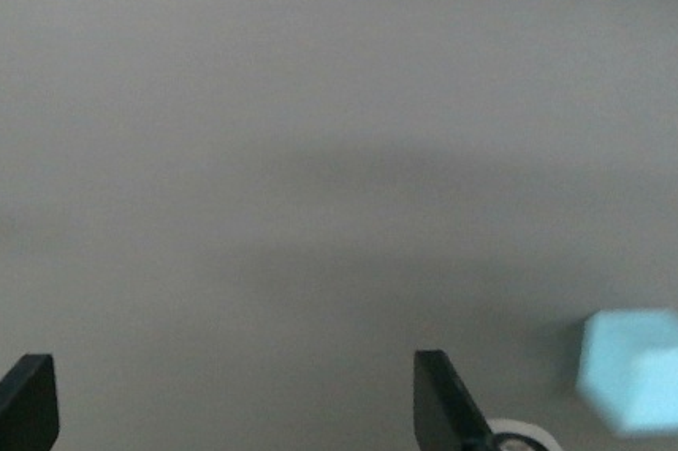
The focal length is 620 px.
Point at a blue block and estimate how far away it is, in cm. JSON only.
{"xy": [648, 363], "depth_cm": 42.0}
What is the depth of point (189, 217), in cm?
44.3
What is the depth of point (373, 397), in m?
0.48
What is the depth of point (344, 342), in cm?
47.0
